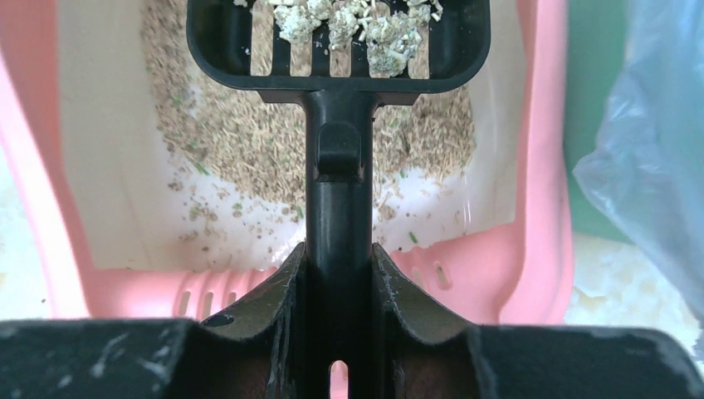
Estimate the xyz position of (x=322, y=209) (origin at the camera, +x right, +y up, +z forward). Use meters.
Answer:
(-0.010, -0.003, 0.118)

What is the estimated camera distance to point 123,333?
3.3cm

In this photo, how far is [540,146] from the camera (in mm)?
160

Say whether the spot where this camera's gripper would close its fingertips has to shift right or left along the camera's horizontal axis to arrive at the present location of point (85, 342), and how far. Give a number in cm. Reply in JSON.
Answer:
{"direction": "left", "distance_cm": 2.0}

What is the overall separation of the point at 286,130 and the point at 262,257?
0.314 feet

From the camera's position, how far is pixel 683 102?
0.093 meters

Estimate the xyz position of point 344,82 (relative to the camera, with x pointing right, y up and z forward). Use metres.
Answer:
(-0.002, 0.039, 0.119)

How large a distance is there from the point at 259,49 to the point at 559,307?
18.1 centimetres

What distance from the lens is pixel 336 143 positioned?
11.2 centimetres

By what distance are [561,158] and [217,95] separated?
0.241m

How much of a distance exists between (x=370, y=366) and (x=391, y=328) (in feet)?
0.136

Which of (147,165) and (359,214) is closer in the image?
(359,214)

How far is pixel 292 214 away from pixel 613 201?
198 mm

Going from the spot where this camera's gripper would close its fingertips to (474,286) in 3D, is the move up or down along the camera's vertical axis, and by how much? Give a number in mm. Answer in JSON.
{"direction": "down", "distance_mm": 21}

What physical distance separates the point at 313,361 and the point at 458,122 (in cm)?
20.9

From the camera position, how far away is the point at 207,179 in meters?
0.272

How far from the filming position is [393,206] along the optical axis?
10.60 inches

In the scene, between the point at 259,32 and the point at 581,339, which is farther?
the point at 259,32

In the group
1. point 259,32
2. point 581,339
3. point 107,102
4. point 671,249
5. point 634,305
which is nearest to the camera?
point 581,339

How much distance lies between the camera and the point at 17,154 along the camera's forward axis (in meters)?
0.152

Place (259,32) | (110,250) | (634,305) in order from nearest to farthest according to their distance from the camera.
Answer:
(259,32)
(110,250)
(634,305)

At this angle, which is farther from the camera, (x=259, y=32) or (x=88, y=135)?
(x=88, y=135)

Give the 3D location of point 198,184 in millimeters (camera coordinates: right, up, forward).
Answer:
(-117, 14, 272)

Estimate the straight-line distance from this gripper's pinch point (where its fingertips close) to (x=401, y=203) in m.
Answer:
0.129

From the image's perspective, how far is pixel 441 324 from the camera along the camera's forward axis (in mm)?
74

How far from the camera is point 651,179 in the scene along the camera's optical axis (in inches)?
4.35

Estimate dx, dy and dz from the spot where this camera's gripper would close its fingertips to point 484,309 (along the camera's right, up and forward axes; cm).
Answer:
(6.8, -3.1, 2.3)
